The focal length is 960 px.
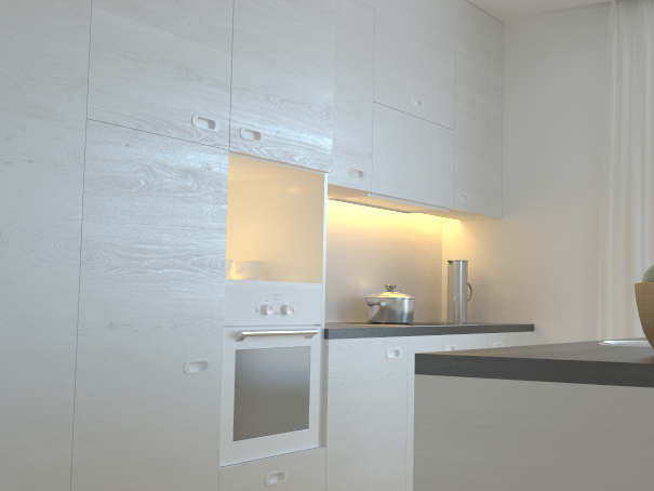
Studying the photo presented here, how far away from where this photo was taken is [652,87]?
4932mm

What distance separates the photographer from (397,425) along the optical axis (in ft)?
13.4

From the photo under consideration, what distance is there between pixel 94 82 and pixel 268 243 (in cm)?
125

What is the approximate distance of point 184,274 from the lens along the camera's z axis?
3.04 m

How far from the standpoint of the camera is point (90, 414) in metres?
2.73

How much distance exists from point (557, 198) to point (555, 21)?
1016 millimetres

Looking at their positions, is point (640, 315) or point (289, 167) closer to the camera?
point (640, 315)

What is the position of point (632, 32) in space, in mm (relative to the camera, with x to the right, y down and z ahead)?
(1646, -1144, 5025)

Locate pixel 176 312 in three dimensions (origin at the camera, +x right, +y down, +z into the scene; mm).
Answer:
(-462, 205, 3009)

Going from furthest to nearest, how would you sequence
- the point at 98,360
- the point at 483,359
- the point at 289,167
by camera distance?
1. the point at 289,167
2. the point at 98,360
3. the point at 483,359

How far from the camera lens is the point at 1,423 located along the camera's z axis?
2.50m

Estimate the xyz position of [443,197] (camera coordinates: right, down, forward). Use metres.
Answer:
(0.60, -0.25, 4.88)

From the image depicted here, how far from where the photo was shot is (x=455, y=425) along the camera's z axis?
176 cm

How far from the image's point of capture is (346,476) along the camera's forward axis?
3752 mm

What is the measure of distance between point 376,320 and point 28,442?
7.97ft

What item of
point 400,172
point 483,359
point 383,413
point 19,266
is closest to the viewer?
point 483,359

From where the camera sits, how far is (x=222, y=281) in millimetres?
3182

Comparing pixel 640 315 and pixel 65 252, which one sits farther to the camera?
pixel 65 252

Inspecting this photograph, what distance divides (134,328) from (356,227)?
86.4 inches

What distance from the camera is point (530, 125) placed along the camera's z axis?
5.39 meters

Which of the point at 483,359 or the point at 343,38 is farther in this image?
the point at 343,38

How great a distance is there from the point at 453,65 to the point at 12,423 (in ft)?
10.5

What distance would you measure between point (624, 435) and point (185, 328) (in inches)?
68.4
